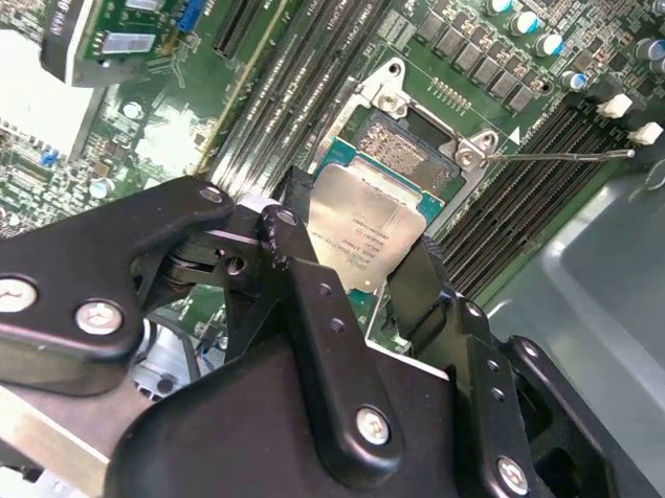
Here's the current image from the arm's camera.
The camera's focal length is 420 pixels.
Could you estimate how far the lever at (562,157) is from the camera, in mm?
198 millimeters
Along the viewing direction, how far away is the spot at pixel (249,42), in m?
0.184 meters
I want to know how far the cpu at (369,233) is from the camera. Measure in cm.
15.1 centimeters
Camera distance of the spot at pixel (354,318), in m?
0.086 meters
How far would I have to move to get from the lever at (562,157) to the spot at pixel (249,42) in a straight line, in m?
0.156 meters
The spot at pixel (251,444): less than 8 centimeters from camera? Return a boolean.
true
